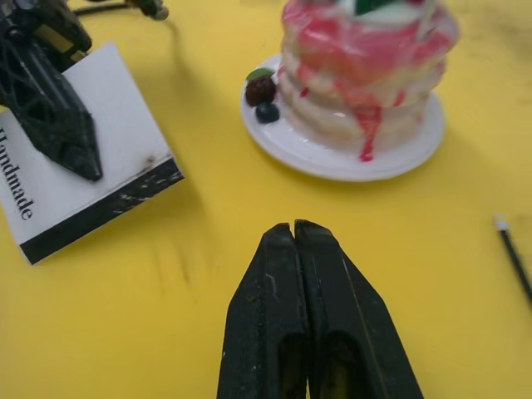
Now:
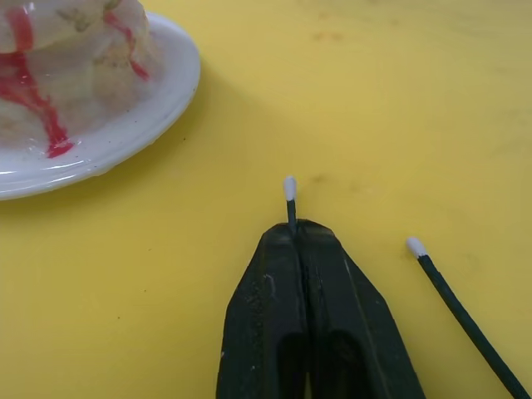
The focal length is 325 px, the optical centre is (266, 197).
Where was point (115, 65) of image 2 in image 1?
[414, 116]
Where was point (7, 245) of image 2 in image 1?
[324, 205]
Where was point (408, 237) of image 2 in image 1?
out of view
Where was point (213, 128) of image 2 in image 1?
[444, 165]
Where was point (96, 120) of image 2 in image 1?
[389, 146]
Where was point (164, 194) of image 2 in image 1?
[413, 202]
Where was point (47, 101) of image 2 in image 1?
[377, 131]
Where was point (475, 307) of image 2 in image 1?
out of view
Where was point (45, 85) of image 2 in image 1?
[382, 123]
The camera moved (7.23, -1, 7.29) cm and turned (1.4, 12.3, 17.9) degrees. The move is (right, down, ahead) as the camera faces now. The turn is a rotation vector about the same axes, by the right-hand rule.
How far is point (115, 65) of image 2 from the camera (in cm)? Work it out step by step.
In image 1: (414, 116)
Lens distortion: small
Without the rotation = (414, 116) rotated by (-1.4, -12.3, -17.9) degrees = (309, 101)
Shift in x = 309 - 115 = 194 px
Pixels from centre = 309 - 266 = 43 px
Depth = (focal length * move right - pixels from centre * move ahead) / shift = (325 * 7.23 - 43 * 7.29) / 194 = (2349.75 - 313.47) / 194 = 2036.28 / 194 = 10.5 cm
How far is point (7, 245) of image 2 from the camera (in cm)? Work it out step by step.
In image 1: (324, 205)
Lens distortion: too large to triangulate
Depth by eye: about 9.6 cm
